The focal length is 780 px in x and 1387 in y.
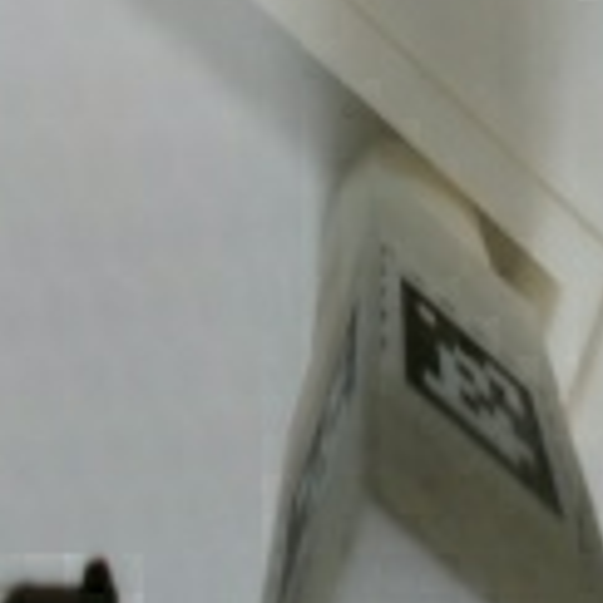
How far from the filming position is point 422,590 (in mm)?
65

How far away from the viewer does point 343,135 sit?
15.0 cm

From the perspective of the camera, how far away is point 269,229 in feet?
0.507

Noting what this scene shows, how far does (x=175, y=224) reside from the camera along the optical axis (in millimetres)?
155

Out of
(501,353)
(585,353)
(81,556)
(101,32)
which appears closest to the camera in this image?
(501,353)

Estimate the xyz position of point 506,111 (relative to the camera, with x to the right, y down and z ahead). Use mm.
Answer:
(33, -17, 122)

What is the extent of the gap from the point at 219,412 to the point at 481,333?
0.070 metres

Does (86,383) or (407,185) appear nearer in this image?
(407,185)

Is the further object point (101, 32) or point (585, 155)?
point (101, 32)

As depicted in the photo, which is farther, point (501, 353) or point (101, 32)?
point (101, 32)

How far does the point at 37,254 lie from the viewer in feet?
0.520

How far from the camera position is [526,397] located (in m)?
0.101

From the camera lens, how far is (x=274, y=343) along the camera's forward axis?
0.159 metres

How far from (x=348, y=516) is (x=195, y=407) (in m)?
0.099

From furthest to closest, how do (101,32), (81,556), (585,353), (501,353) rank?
1. (81,556)
2. (101,32)
3. (585,353)
4. (501,353)

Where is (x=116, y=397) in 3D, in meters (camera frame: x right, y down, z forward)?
(-0.037, 0.011, 0.163)

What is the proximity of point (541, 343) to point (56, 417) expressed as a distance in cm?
9.8

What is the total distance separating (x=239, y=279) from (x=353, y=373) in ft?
0.236

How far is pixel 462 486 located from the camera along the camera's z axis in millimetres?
75

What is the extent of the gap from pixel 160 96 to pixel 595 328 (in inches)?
3.28

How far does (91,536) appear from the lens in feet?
0.555

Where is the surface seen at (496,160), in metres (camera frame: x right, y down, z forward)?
(0.031, -0.013, 0.123)
